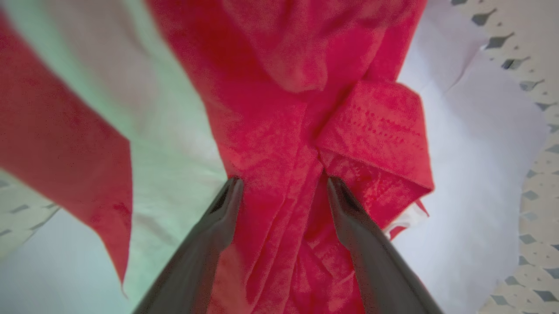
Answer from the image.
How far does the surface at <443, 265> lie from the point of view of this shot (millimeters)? The depth is 223 mm.
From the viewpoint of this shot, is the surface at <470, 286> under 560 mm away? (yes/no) yes
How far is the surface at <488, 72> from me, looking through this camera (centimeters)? It's about 22.8 cm away.
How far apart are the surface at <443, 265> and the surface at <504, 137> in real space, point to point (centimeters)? 16.5 cm
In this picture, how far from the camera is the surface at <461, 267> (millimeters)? Roughly 228 mm from the viewpoint.
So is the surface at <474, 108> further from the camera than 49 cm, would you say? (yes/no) no
